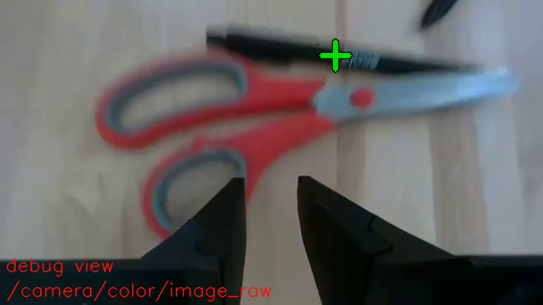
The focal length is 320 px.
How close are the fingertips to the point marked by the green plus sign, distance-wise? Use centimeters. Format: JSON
{"result_cm": 8.0}

